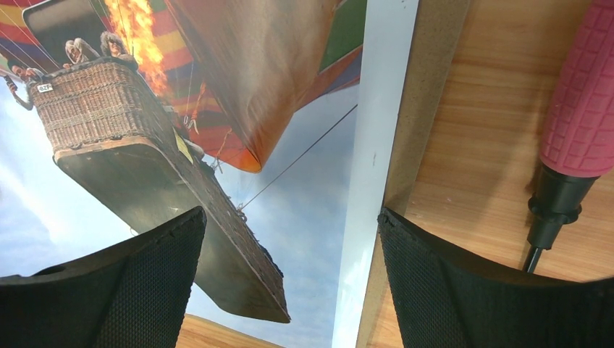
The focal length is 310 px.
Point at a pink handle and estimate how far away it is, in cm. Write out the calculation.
Pixel: (576, 151)
Opposite edges: (577, 33), (577, 176)
Size in the image = 176 - 33 = 143 px
Actual size: about 4.5 cm
Distance = focal length * actual size / size in the image = 310 * 4.5 / 143 = 9.8 cm
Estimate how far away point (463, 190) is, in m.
0.135
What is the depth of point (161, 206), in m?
0.196
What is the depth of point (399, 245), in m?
0.115
